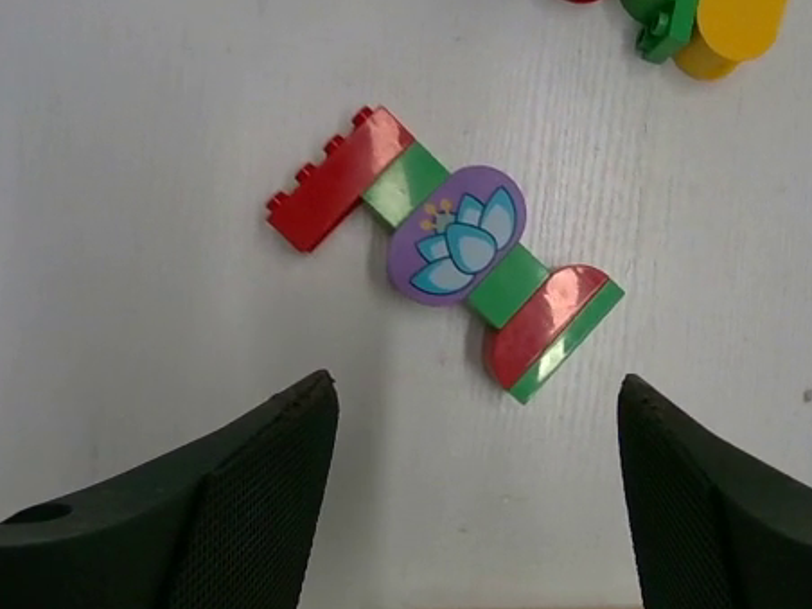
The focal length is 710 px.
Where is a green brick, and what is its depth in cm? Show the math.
Pixel: (516, 275)
Edges: (481, 315), (535, 257)
Apparent span = √((535 − 481)² + (315 − 257)²) = 79 px
Real span ≈ 3.2 cm
Depth = focal length × real span ÷ apparent span = 710 × 3.2 ÷ 79 = 28.8 cm
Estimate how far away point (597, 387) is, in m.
0.329
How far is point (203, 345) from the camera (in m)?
0.297
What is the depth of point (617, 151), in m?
0.325
